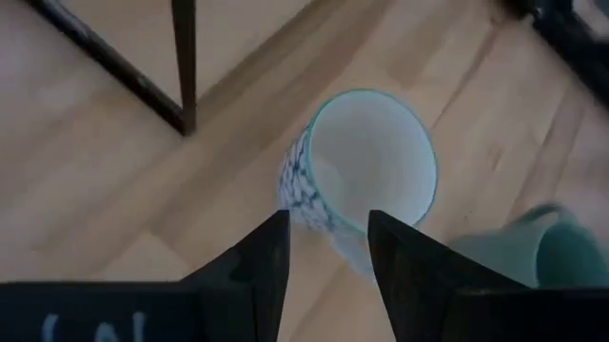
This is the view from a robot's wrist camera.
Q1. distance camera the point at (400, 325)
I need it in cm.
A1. about 8.2 cm

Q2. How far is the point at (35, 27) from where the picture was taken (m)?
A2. about 0.223 m

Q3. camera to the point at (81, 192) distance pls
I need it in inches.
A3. about 8.2 in

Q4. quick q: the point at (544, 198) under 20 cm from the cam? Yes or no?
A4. no

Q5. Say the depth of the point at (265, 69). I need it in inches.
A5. about 11.1 in

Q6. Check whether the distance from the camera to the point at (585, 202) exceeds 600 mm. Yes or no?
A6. no

